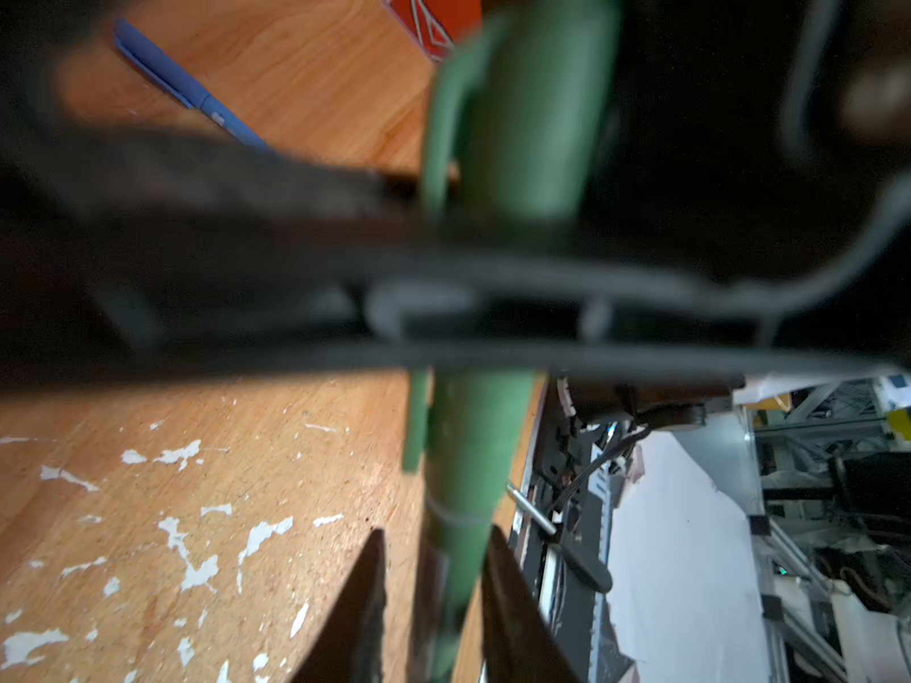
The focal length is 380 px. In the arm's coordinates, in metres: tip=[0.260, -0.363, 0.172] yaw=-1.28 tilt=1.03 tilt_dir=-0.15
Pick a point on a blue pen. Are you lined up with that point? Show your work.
Blue pen: at (135, 46)
Going straight down, the gripper lands at: (257, 530)
Error right in the picture ≈ -0.119 m
Error up in the picture ≈ 0.254 m
Picture right, in the arm's axes = (cos(yaw), sin(yaw)) = (cos(-1.28), sin(-1.28)) = (0.287, -0.958)
Picture up, in the arm's axes = (-sin(yaw), cos(yaw)) = (0.958, 0.287)
Move = error right * picture right + error up * picture up = -0.119 * (0.287, -0.958) + 0.254 * (0.958, 0.287) = (0.209, 0.187) m
New position = tip + move = (0.260, -0.363) + (0.209, 0.187) = (0.469, -0.176) m
Distance to move = sqrt(0.209^2 + 0.187^2) = 0.280 m
Lined up (within 0.02 m)? 0.280 >= 0.02, so no
